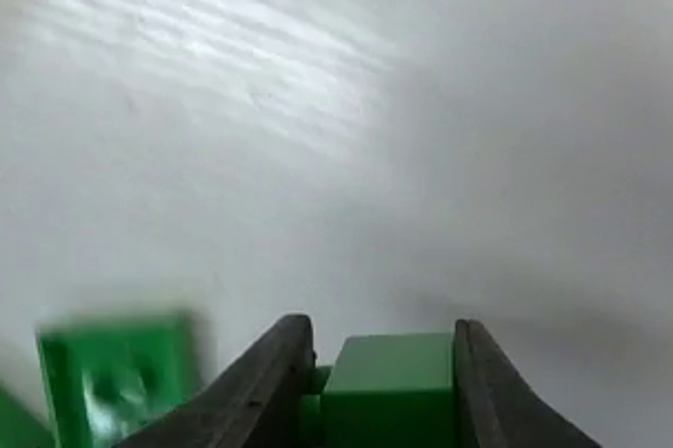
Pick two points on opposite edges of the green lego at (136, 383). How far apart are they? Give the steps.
True size ≈ 3.3 cm
Endpoints: (50, 399), (197, 372)
Size in the image = √((197 - 50)² + (399 - 372)²) = 149 px
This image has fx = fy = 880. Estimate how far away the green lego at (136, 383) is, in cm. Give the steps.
Depth = focal length × true size / size in the image = 880 × 3.3 / 149 = 19.5 cm
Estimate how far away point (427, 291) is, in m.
0.204
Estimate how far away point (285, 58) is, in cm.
19.7
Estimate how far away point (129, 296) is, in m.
0.205
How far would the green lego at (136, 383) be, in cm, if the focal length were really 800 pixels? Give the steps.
Depth = focal length × true size / size in the image = 800 × 3.3 / 149 = 17.7 cm
